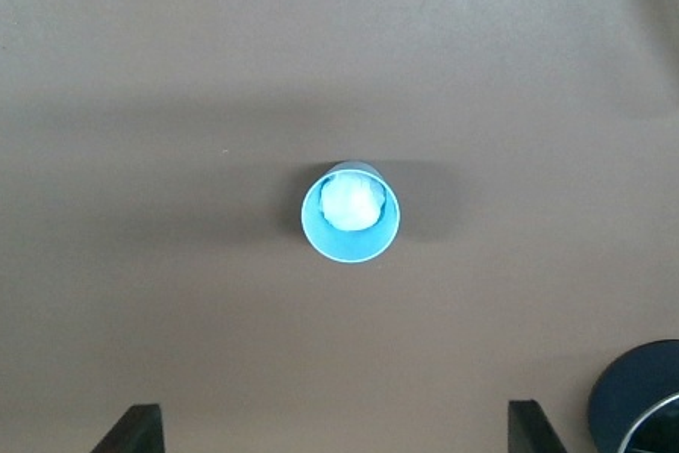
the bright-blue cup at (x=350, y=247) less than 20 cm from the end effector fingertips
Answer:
No
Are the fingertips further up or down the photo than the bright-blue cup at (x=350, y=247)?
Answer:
Down
